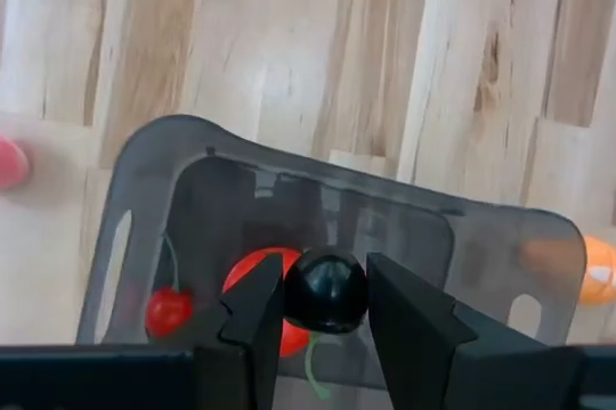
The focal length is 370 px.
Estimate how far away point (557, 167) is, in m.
0.250
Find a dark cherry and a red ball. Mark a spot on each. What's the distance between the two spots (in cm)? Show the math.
Dark cherry: at (325, 283), depth ≈ 10.1 cm
Red ball: at (169, 313), depth ≈ 19.2 cm
Difference across the image ≈ 8.2 cm
Depth difference = 19.2 − 10.1 = 9.1 cm
Distance = √(difference across the image² + depth difference²) = √(8.2² + 9.1²) = 12.2 cm
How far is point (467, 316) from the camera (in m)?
0.068
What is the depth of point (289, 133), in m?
0.219
